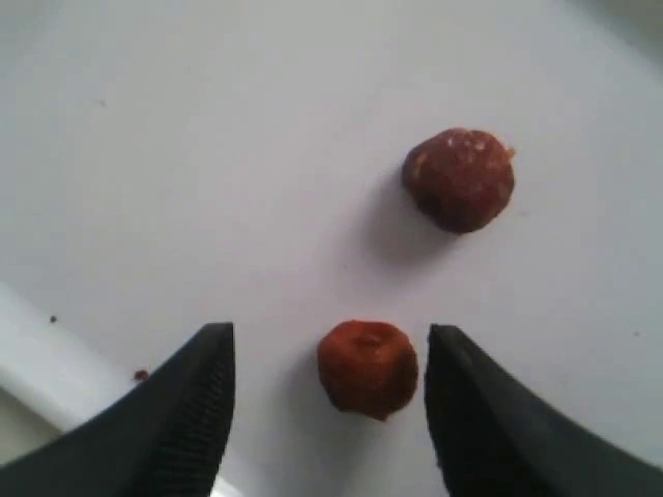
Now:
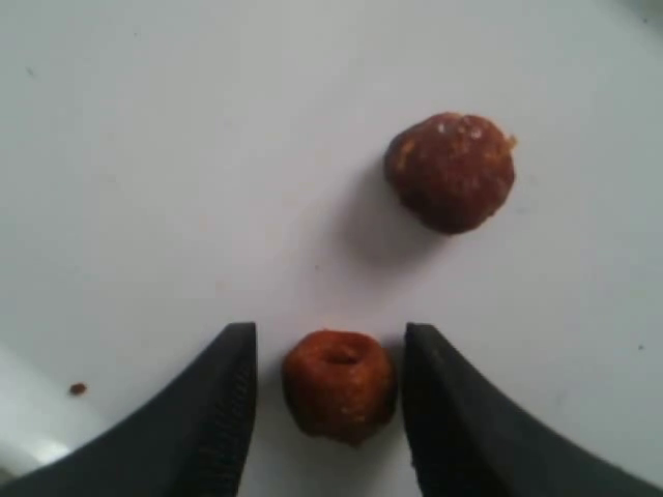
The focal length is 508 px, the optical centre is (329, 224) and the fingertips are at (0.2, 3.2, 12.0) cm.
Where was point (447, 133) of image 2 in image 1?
[454, 145]
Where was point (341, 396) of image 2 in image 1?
[368, 374]
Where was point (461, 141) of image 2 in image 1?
[467, 152]
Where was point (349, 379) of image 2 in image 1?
[375, 359]
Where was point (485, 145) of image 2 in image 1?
[488, 156]
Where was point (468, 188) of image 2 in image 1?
[475, 193]
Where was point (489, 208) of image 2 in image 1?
[494, 210]
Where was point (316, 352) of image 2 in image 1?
[346, 338]
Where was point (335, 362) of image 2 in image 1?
[363, 345]
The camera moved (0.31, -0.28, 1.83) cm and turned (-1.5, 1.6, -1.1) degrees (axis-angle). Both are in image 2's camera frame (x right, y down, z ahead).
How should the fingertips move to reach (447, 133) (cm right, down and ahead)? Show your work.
In image 1: (454, 145)
Lens distortion: small
Without the rotation = (454, 145) rotated by (1.5, -1.6, 1.1) degrees = (441, 134)
Shift in x = 441 - 447 = -6 px, too small to triangulate
Depth: about 10.9 cm
Right of the camera = (x - centre x) * depth / focal length = (447 - 329) * 10.9 / 508 = 2.5 cm
Down from the camera = (y - centre y) * depth / focal length = (133 - 224) * 10.9 / 508 = -2.0 cm
From the fingertips = (right, down, depth) - fingertips = (2.5, -2.0, 10.9) - (0.2, 3.2, 12.0) = (2.3, -5.2, -1.1) cm
Is that point where the fingertips would close? no
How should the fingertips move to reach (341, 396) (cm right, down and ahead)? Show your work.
In image 1: (368, 374)
Lens distortion: small
Without the rotation = (368, 374) rotated by (1.5, -1.6, 1.1) degrees = (351, 360)
Shift in y = 360 - 396 = -36 px
Pixels from centre = 360 - 224 = 136 px
Depth = (focal length * move down - pixels from centre * move ahead) / shift = (508 * (-0.28) - 136 * 1.83) / (-36) = (-142.24 - 248.88) / (-36) = -391.12 / (-36) = 10.9 cm
Right of the camera = (x - centre x) * depth / focal length = (341 - 329) * 10.9 / 508 = 0.3 cm
Down from the camera = (y - centre y) * depth / focal length = (396 - 224) * 10.9 / 508 = 3.7 cm
From the fingertips = (right, down, depth) - fingertips = (0.3, 3.7, 10.9) - (0.2, 3.2, 12.0) = (0.1, 0.5, -1.1) cm
Is that point where the fingertips would close? yes
